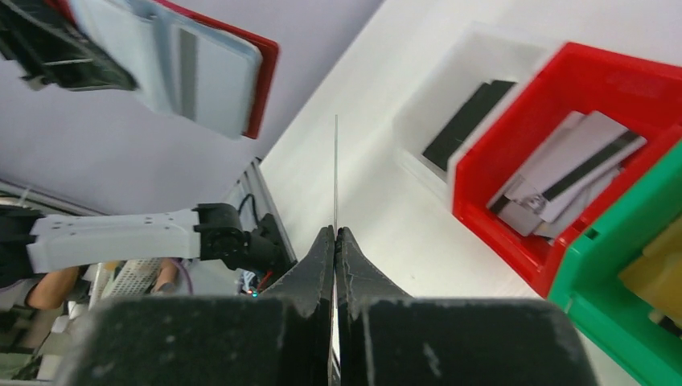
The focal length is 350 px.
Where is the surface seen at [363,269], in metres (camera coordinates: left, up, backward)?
(-0.007, -0.021, -0.096)

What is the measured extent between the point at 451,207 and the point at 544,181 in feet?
0.286

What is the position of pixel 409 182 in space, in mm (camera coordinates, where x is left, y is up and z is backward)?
(-94, 16, -462)

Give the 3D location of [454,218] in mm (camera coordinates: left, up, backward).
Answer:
(-131, -27, -394)

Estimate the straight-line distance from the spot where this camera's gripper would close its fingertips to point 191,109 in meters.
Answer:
0.187

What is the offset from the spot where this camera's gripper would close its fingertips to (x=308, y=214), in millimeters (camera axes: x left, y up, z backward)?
(51, -18, -444)

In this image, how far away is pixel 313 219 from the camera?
0.581 m

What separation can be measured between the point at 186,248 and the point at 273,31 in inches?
18.22

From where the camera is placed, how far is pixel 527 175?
0.336 meters

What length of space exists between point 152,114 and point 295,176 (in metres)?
0.325

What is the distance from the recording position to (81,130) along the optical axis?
67.3 cm

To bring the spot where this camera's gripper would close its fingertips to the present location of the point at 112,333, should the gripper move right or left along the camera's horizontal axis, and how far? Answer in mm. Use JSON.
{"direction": "left", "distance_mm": 19}

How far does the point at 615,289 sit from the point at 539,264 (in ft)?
0.168

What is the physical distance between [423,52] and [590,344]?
451 mm

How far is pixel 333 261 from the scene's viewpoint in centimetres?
10.4

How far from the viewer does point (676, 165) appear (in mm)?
212

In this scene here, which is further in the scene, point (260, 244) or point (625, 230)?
point (260, 244)

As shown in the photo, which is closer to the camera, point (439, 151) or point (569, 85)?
point (569, 85)

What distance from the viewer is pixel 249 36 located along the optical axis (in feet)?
0.719

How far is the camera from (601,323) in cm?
23.4

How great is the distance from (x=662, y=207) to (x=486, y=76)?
0.821 feet

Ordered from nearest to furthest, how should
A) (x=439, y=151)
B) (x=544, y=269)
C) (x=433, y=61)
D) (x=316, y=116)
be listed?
1. (x=544, y=269)
2. (x=439, y=151)
3. (x=433, y=61)
4. (x=316, y=116)

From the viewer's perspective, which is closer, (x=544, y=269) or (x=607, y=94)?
(x=544, y=269)

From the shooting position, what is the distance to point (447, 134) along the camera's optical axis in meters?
0.430

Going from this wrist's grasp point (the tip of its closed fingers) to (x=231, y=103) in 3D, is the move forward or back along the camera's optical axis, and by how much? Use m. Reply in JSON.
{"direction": "forward", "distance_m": 0.102}

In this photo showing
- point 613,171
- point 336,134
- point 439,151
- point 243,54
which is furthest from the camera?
point 336,134

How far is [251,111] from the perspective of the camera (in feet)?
0.854
